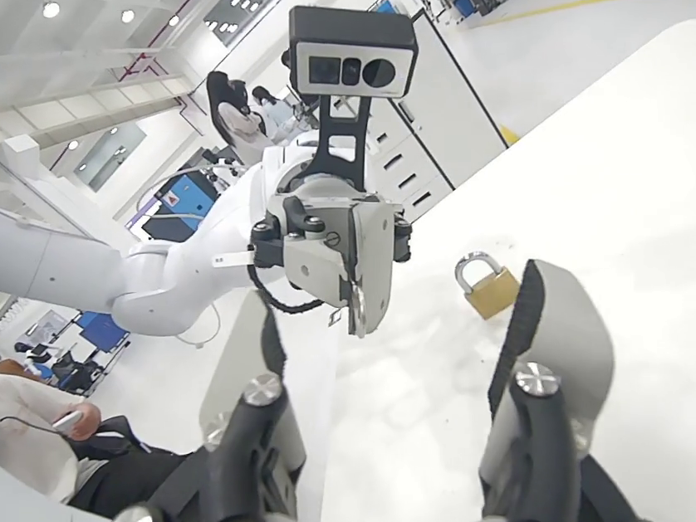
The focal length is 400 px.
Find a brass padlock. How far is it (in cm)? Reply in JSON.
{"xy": [499, 290], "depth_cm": 35.1}
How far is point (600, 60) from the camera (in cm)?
233.6
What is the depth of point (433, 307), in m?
0.442
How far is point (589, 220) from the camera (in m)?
0.363
